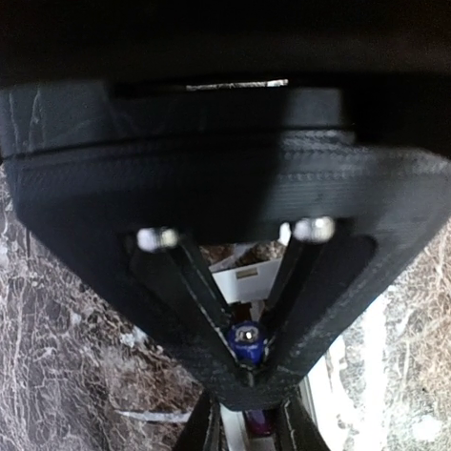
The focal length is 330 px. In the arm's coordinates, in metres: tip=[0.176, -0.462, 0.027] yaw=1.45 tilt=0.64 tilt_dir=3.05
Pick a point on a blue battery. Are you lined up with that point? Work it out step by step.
Blue battery: pixel (248, 345)
Spot straight below the gripper: (250, 382)
Offset right in the image ~ 0.000 m
Offset up in the image ~ 0.021 m
Image right, in the arm's axes = (cos(yaw), sin(yaw)) = (cos(1.45), sin(1.45)) = (0.121, 0.993)
Image up, in the arm's axes = (-sin(yaw), cos(yaw)) = (-0.993, 0.121)
Move = offset right * image right + offset up * image up = 0.000 * (0.121, 0.993) + 0.021 * (-0.993, 0.121) = (-0.021, 0.003) m
Target = tip + move = (0.176, -0.462) + (-0.021, 0.003) = (0.155, -0.459) m
Length of the move = sqrt((-0.021)**2 + 0.003**2) = 0.021 m
Lined up (within 0.02 m)? 0.021 >= 0.02, so no
